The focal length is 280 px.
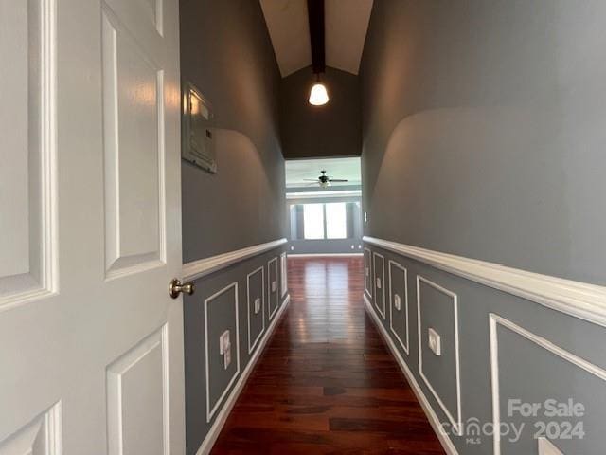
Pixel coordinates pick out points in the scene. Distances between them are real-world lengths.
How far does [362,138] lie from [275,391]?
3.07 m

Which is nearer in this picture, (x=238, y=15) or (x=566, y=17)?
(x=566, y=17)

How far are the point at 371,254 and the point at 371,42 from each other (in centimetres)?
226

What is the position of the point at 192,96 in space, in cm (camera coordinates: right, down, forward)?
(-49, -58, 126)

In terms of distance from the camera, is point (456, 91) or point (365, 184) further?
point (365, 184)

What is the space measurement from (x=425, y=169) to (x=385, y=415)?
4.64 ft

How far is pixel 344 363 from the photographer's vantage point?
223 cm

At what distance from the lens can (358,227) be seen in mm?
10047

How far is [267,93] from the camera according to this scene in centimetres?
302

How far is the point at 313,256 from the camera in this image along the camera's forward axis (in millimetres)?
10016

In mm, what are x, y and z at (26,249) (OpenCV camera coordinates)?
(-433, 35, 444)

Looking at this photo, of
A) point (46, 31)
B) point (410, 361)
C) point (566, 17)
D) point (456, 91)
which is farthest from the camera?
point (410, 361)

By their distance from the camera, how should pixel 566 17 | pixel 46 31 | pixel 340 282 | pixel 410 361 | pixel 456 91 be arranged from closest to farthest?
pixel 46 31 → pixel 566 17 → pixel 456 91 → pixel 410 361 → pixel 340 282

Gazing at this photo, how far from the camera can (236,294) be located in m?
1.82

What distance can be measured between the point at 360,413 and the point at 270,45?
11.6ft

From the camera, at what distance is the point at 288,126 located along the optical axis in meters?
3.87

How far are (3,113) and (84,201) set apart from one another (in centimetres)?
18

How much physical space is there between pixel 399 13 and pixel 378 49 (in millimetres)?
661

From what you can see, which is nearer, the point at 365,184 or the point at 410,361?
the point at 410,361

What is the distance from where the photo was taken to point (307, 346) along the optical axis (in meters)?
2.55

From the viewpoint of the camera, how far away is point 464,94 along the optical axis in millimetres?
1111

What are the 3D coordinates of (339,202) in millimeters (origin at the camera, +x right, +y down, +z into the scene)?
(1282, -882, 9953)

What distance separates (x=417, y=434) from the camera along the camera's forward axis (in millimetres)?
1486
